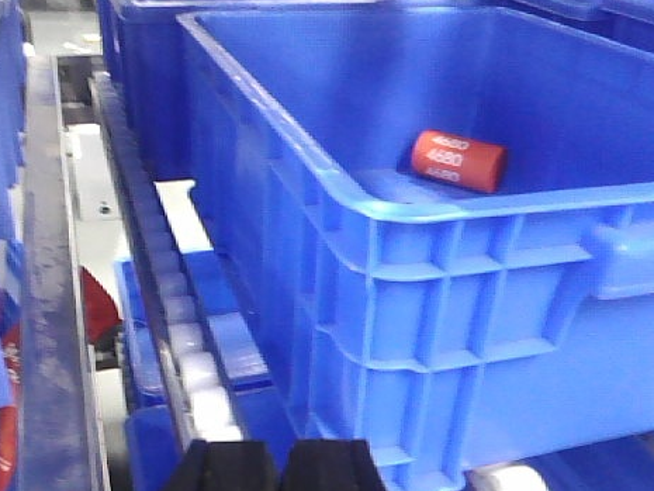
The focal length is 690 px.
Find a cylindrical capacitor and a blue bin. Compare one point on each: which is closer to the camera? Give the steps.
Cylindrical capacitor: pixel (446, 156), depth ≈ 68.6 cm
Blue bin: pixel (459, 328), depth ≈ 30.4 cm
Comparison: 30.4 < 68.6
Closer to the camera: blue bin
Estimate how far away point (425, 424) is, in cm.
32.9
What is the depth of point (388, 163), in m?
0.73
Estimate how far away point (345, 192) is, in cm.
28.0
